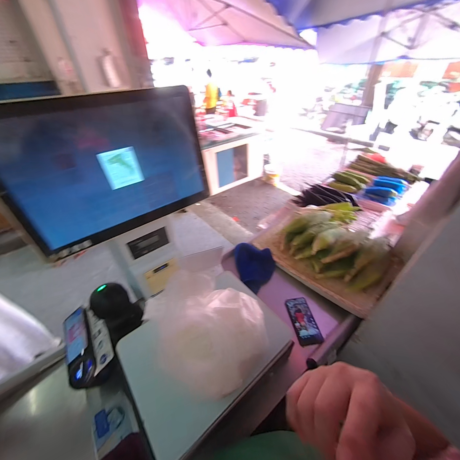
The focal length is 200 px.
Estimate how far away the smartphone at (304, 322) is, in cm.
71.2
